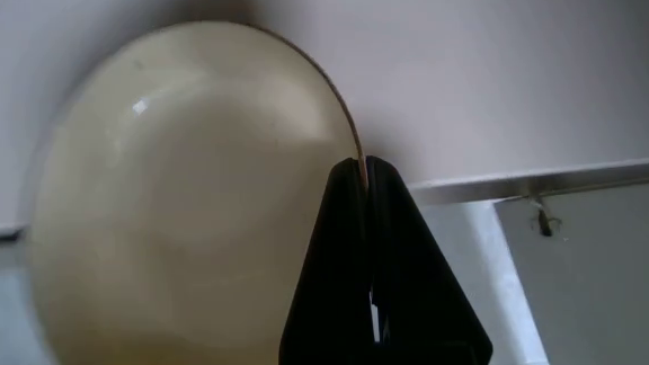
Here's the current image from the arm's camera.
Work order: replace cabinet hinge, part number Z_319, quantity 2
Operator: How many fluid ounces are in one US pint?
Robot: 16 fluid ounces
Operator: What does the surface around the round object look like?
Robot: It is a plain, smooth, pale grey surface with a straight edge.
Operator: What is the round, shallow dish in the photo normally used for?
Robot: Holding or serving food
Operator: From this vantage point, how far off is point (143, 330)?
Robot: About 16.2 centimeters
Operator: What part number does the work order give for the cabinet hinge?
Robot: The part number for the cabinet hinge is Z_319.
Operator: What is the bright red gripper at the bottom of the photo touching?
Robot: The gripper is black, not red, and it is at the rim of the round cream-coloured object.
